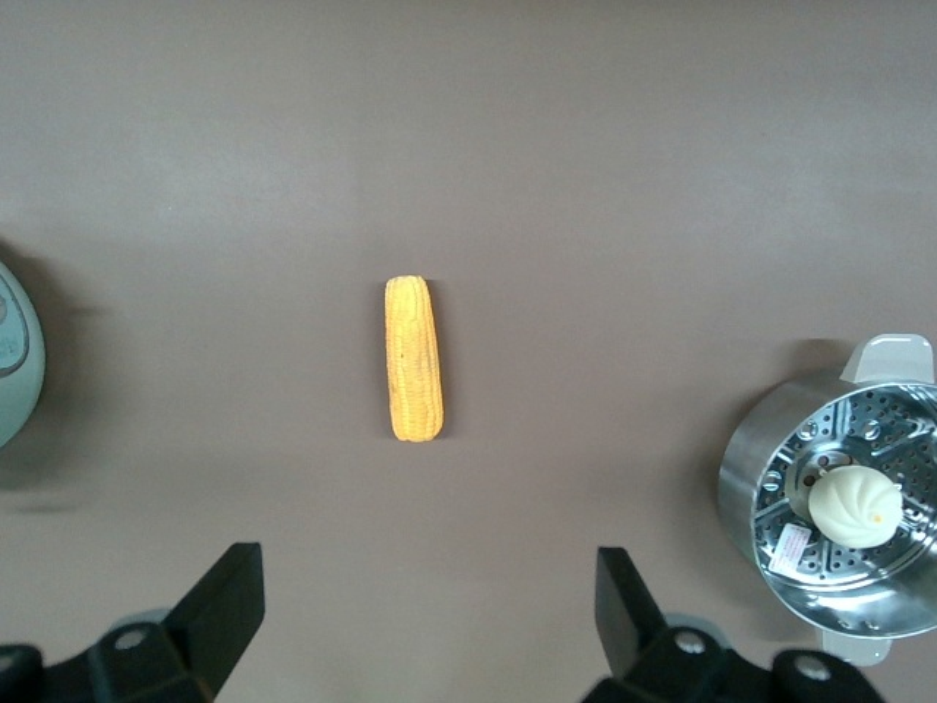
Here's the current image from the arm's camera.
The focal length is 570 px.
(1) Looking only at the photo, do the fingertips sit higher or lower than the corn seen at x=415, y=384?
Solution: Lower
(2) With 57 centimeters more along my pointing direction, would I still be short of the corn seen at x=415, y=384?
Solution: No
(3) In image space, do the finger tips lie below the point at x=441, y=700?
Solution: No
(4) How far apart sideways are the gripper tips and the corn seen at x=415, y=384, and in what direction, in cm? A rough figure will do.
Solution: 4 centimeters to the left
